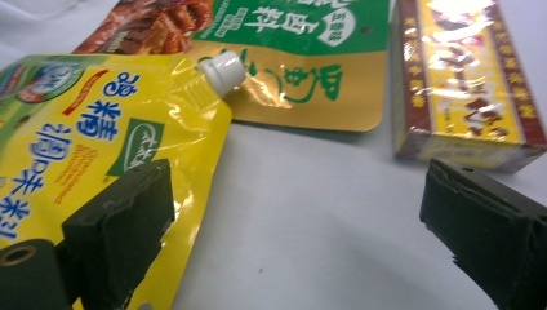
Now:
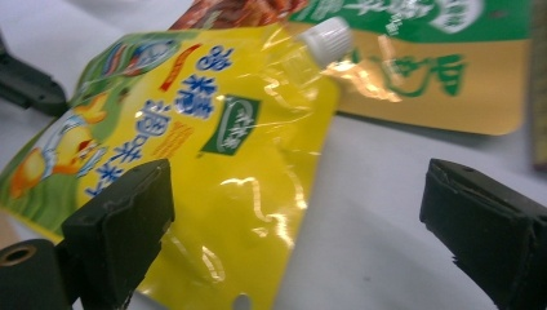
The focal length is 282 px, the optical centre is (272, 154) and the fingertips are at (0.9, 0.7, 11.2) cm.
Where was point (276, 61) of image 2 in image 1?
[179, 88]
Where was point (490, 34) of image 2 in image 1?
[361, 46]
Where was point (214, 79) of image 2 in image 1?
[119, 104]
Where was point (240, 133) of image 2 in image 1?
[145, 155]
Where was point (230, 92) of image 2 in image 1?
[134, 116]
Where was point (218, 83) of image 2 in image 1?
[123, 107]
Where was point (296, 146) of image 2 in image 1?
[194, 165]
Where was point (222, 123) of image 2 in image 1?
[127, 145]
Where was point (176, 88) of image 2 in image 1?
[79, 112]
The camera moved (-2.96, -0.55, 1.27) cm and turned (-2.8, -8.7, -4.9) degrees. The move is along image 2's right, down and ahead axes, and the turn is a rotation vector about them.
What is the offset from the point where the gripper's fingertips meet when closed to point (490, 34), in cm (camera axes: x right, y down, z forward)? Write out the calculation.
Match in image 1: (361, 46)
Lens distortion: small
Without the rotation = (361, 46) rotated by (2.8, 8.7, 4.9) degrees = (424, 33)
Disparity in x = 424 - 490 = -66 px
Pixels from centre = 424 - 272 = 152 px
Depth = (focal length * move right - pixels from centre * move ahead) / disparity = (282 * (-2.96) - 152 * 1.27) / (-66) = (-834.72 - 193.04) / (-66) = -1027.76 / (-66) = 15.6 cm
Right of the camera ≈ 12.2 cm
Down from the camera ≈ -6.7 cm
From the fingertips = (right, down, depth) - fingertips = (12.2, -6.7, 15.6) - (0.9, 0.7, 11.2) = (11.3, -7.4, 4.4) cm
Between the fingers? no
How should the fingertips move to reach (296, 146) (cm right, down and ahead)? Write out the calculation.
Match in image 1: (194, 165)
Lens distortion: small
Without the rotation = (194, 165) rotated by (2.8, 8.7, 4.9) degrees = (238, 146)
Disparity in x = 238 - 296 = -58 px
Pixels from centre = 238 - 272 = -34 px
Depth = (focal length * move right - pixels from centre * move ahead) / disparity = (282 * (-2.96) - (-34) * 1.27) / (-58) = (-834.72 - (-43.18)) / (-58) = -791.54 / (-58) = 13.6 cm
Right of the camera = (x - centre x) * depth / focal length = (296 - 272) * 13.6 / 282 = 1.2 cm
Down from the camera = (y - centre y) * depth / focal length = (146 - 154) * 13.6 / 282 = -0.4 cm
From the fingertips = (right, down, depth) - fingertips = (1.2, -0.4, 13.6) - (0.9, 0.7, 11.2) = (0.3, -1.1, 2.4) cm
Between the fingers? no
